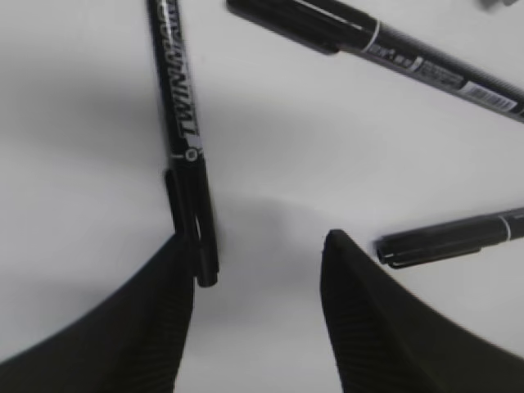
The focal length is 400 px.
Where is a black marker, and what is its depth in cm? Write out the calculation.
Position in the image: (453, 239)
Opposite edges: (448, 222), (455, 256)
Apparent size = sqrt((455 - 448)^2 + (256 - 222)^2) = 35 px
True size: about 1.3 cm
Distance from the camera = focal length * true size / apparent size = 400 * 1.3 / 35 = 14.9 cm
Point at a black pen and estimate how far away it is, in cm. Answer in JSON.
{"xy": [186, 176], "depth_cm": 12.9}
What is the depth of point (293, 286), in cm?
15.7
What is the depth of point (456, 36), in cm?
13.2
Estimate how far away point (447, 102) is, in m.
0.14
